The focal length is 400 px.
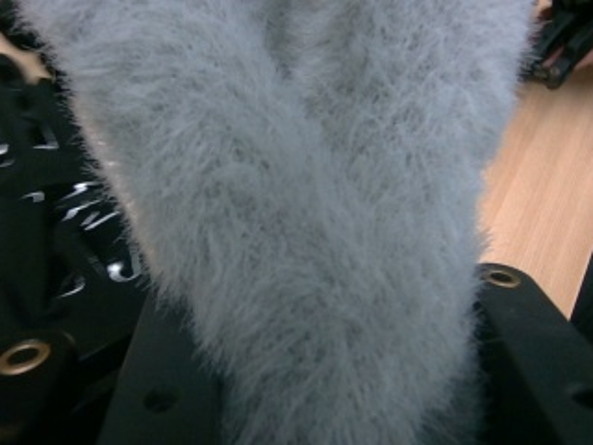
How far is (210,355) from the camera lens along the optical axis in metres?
0.06

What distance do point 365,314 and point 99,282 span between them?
20.0 centimetres

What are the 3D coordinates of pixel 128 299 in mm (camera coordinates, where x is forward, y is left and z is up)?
(224, 94, -43)

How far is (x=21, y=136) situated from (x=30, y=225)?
59 mm

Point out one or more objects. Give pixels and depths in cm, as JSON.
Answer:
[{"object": "grey mitten", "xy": [306, 223], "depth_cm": 6.6}]

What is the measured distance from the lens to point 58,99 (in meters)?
0.26

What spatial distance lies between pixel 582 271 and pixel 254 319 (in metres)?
0.34

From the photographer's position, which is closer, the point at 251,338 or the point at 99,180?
the point at 251,338

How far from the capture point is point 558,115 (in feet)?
1.19

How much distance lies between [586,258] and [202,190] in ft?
1.16

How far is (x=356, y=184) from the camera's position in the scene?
68 mm

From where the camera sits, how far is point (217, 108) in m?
0.07

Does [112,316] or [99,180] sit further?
[99,180]

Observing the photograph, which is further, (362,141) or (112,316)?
(112,316)

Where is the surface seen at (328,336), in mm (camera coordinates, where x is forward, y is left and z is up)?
(63, -5, -18)

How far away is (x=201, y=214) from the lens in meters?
0.07

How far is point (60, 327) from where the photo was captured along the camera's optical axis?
21.3 cm

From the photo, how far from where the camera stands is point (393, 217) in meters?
0.07
